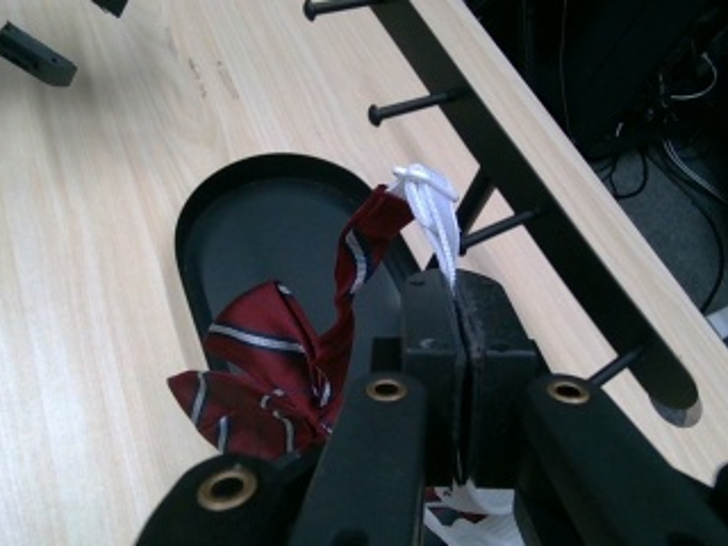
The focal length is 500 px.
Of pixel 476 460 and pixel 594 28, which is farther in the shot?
pixel 594 28

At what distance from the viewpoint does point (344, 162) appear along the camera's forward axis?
0.44m

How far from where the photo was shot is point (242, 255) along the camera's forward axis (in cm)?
36.9

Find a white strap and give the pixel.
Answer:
(433, 212)

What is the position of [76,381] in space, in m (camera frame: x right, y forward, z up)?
(-0.173, 0.310, -0.066)

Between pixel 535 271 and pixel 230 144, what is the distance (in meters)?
0.28

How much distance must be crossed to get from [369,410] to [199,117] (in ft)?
1.38

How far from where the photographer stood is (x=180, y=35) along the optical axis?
1.570ft

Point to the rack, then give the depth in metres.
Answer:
(524, 171), 0.195 metres

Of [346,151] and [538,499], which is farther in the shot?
[346,151]

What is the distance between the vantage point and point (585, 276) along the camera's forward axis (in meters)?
0.19

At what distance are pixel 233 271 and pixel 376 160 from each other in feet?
0.55

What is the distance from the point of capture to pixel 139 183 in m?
0.39

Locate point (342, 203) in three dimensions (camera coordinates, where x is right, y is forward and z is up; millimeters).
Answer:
(-17, 406, 56)

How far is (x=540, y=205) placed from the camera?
194 millimetres

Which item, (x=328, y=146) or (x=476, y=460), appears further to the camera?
(x=328, y=146)

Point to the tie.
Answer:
(258, 381)

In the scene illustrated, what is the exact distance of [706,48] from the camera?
4.593ft

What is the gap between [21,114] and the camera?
400 millimetres
